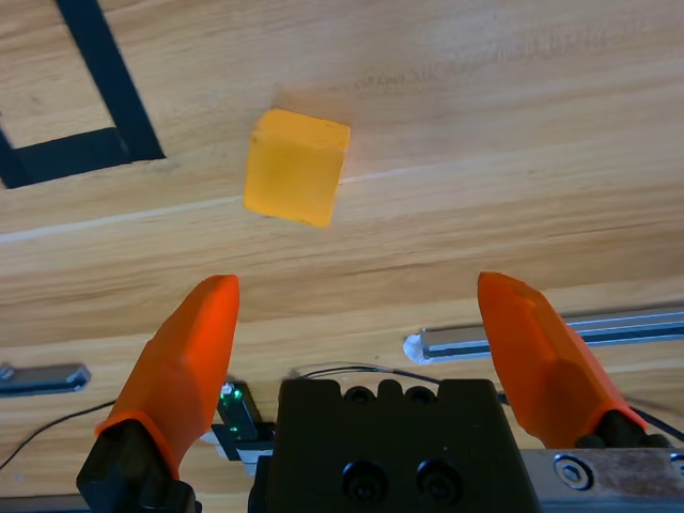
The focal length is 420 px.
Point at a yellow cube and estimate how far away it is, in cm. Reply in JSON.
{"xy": [294, 165], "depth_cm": 17.7}
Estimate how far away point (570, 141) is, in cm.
20.3
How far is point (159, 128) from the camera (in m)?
0.213
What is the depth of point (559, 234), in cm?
23.3
